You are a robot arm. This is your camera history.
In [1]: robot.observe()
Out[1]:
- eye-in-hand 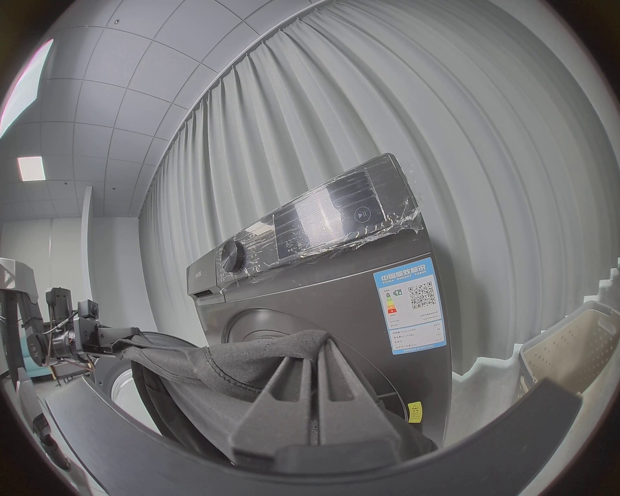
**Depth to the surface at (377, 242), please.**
176mm.

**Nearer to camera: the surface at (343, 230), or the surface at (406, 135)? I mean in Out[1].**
The surface at (343, 230).

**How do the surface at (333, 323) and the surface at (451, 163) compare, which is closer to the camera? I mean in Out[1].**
The surface at (333, 323).

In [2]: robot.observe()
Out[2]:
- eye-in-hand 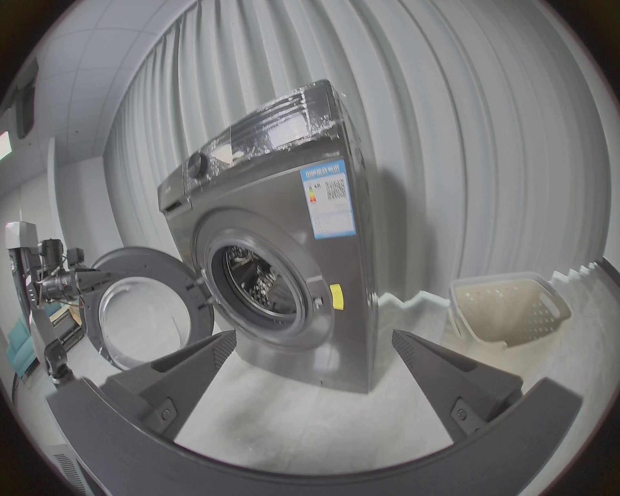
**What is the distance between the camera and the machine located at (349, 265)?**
272mm.

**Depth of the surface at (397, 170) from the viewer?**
609mm.

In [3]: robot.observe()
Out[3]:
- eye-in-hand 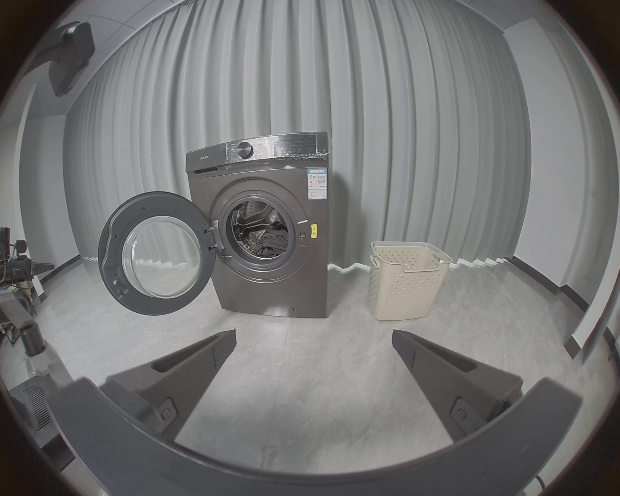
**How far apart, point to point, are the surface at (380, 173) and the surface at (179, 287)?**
1290mm.

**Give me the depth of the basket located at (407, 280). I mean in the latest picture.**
680mm.

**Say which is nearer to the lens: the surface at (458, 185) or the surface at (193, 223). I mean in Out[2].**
The surface at (193, 223).

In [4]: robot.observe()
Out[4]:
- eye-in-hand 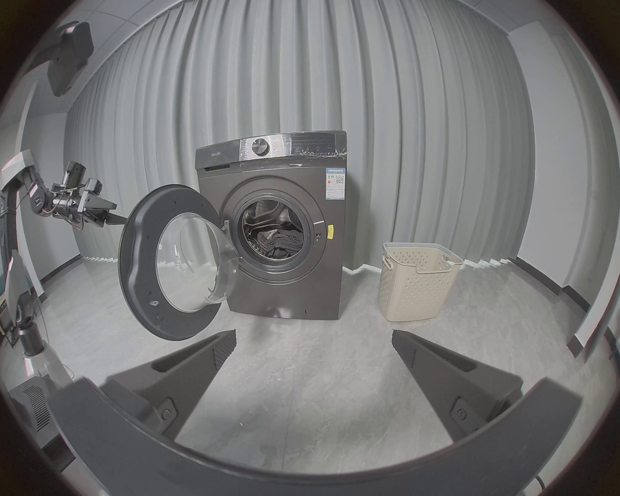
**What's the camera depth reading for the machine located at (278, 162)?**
535mm.

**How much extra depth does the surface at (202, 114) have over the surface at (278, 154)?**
357mm.

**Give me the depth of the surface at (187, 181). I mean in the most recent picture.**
1087mm.

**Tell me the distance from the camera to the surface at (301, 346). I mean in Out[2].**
435mm.

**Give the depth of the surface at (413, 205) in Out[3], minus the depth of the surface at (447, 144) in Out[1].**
595mm.

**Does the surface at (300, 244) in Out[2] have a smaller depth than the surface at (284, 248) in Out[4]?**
Yes.

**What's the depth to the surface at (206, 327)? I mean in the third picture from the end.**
477mm.

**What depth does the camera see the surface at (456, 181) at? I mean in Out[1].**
528mm.

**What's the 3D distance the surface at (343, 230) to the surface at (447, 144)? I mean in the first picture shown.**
746mm.

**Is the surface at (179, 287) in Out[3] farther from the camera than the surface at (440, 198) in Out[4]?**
No.

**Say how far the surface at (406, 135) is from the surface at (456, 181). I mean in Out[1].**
282mm.

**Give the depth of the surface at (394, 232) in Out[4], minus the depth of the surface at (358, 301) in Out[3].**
225mm.

